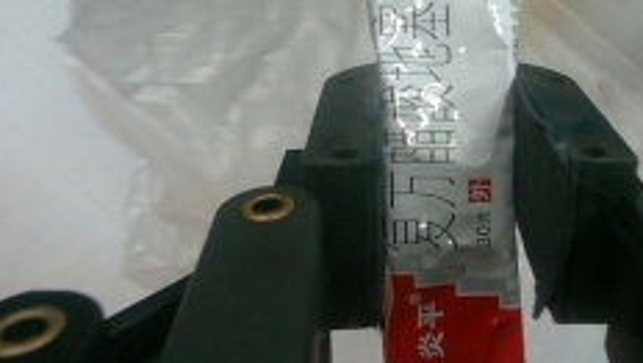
> What's the range from the camera to the spot at pixel (336, 162)?
a: 0.081 metres
b: 0.133 metres
c: 0.217 metres
d: 0.050 metres
a: 0.081 metres
> How far does the spot at pixel (115, 170) lie from the point of view of this shot?
a: 0.128 metres
b: 0.059 metres
c: 0.276 metres
c: 0.276 metres
> the camera and the spot at pixel (18, 236) less than 0.4 metres apart?
a: Yes
b: No
a: Yes
> Estimate the camera's range to the spot at pixel (256, 90).
a: 0.298 metres
b: 0.107 metres
c: 0.179 metres
a: 0.298 metres
> What's the length of the vector from the spot at pixel (336, 162) to the spot at pixel (115, 170)?
a: 0.215 metres
b: 0.119 metres
c: 0.388 metres
a: 0.215 metres
